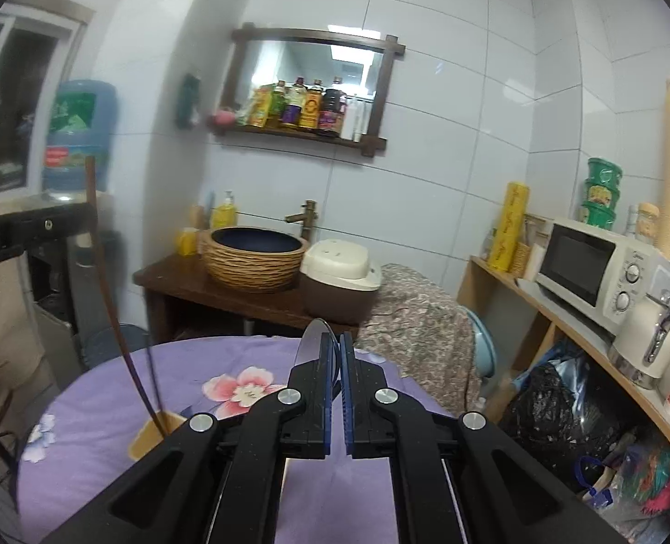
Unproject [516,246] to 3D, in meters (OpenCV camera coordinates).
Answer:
(0.723, -0.098, 0.961)

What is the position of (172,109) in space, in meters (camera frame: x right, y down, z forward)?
(-0.585, -0.585, 0.774)

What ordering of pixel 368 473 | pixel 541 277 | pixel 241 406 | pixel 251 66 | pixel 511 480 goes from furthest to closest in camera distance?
pixel 251 66, pixel 541 277, pixel 241 406, pixel 368 473, pixel 511 480

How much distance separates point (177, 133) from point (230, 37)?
57.3cm

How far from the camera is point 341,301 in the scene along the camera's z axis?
76.6 centimetres

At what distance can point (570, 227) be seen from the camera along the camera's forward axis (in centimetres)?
66.2

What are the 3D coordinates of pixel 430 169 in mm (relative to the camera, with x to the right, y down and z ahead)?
(404, -435, 1099)

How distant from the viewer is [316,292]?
2.535 feet

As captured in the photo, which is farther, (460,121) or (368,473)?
(460,121)

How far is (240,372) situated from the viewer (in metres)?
0.518

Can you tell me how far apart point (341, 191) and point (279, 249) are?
0.355 meters

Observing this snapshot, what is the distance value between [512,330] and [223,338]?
1.085m

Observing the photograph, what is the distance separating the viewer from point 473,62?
91.8 cm

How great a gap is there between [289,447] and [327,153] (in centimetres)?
117.1

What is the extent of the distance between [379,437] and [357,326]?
77.6cm

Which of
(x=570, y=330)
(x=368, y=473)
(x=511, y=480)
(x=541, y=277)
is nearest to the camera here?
(x=511, y=480)

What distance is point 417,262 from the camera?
1.228 m

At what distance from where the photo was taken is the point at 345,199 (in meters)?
1.160

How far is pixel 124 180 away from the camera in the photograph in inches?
30.09

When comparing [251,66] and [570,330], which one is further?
[251,66]

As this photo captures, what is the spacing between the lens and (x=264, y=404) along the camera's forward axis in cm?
7.2

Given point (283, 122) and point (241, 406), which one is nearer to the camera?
point (241, 406)

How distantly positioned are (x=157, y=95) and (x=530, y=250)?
1459 mm
